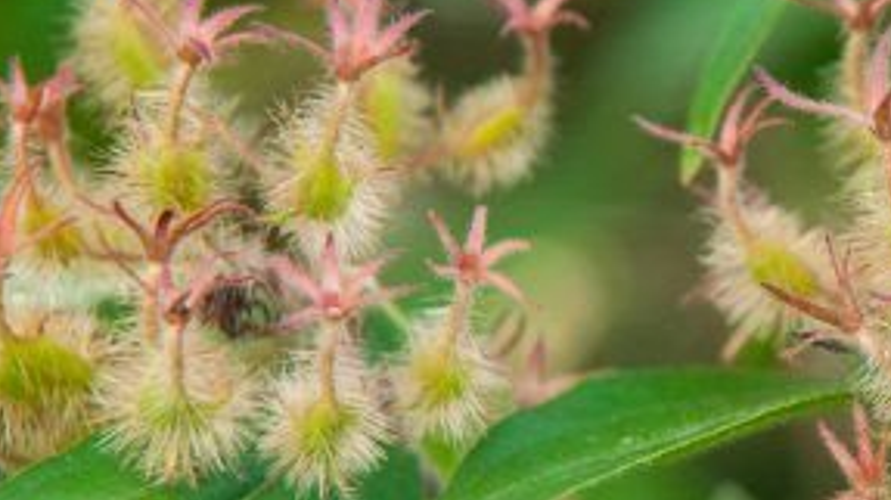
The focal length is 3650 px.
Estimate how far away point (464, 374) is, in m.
0.228
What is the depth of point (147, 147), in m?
0.226
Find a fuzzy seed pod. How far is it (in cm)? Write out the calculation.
Position in the image: (330, 175)
Endpoints: (318, 94), (346, 253)
Size in the image = √((346 - 318)² + (253 - 94)²) = 161 px
Physical size ≈ 1.0 cm
Depth = focal length × physical size / size in the image = 3650 × 1.0 / 161 = 22.7 cm
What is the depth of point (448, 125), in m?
0.246
